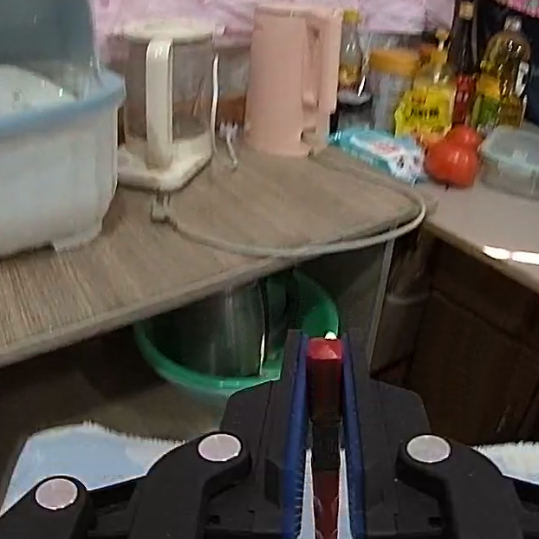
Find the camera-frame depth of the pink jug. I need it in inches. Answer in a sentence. The pink jug sits 33.1 inches from the camera.
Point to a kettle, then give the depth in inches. [161, 112], 26.9 inches
